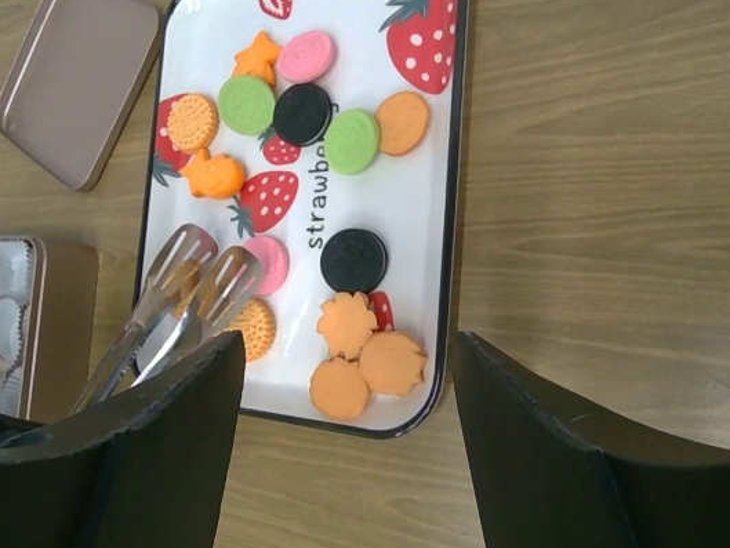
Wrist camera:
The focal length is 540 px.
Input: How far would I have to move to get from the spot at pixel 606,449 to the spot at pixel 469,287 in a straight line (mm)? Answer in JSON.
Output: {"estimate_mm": 276}
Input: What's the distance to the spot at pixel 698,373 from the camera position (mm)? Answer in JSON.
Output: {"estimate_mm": 286}
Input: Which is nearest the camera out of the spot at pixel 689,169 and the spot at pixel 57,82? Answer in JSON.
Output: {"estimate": "spot at pixel 689,169"}
